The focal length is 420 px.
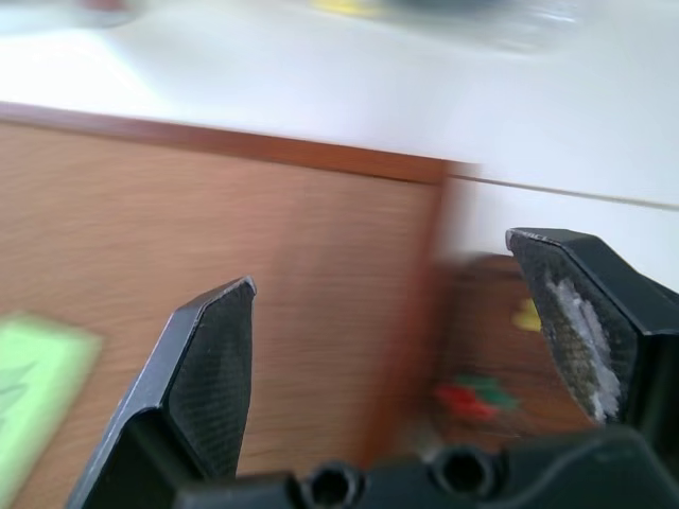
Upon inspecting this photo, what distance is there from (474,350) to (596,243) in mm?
90

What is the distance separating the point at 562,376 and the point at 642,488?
0.04 metres

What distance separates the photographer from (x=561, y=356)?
82 mm

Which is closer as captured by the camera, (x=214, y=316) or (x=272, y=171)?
(x=214, y=316)

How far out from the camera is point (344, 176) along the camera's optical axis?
0.20 metres

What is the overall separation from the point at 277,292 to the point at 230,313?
8.3cm

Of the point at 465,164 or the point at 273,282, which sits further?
the point at 465,164

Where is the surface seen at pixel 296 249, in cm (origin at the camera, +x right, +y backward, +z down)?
(-1.7, -18.4, -0.2)

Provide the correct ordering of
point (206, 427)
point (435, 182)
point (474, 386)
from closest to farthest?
1. point (206, 427)
2. point (474, 386)
3. point (435, 182)

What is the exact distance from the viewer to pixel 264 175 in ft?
0.69

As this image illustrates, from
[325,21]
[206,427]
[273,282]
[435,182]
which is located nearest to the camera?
[206,427]

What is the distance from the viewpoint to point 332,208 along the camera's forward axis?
7.66 inches

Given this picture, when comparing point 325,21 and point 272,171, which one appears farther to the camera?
point 325,21

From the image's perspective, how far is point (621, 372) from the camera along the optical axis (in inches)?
2.48

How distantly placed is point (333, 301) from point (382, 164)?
79 mm

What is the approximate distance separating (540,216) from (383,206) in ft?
0.24

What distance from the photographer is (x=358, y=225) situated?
0.618 feet

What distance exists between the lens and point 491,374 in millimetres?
152

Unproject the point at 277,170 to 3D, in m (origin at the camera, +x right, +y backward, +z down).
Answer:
(-0.030, -0.210, -0.042)

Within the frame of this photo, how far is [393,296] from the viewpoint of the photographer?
0.556 feet

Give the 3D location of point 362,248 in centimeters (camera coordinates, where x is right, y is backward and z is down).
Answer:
(1.1, -18.2, -0.2)

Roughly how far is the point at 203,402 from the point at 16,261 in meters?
0.18

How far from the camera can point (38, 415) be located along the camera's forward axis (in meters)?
0.15
